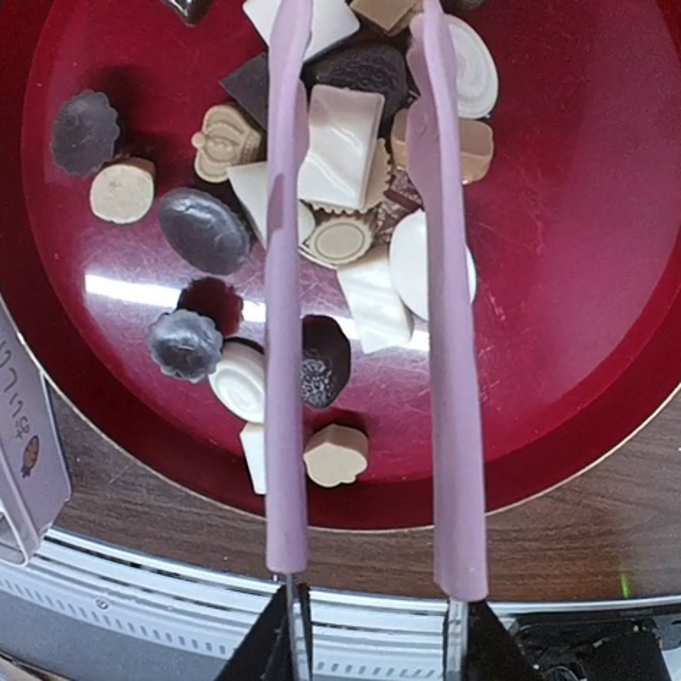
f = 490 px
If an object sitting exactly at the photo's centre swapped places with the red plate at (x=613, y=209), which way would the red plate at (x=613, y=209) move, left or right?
left

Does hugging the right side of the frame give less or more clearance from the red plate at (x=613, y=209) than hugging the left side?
less

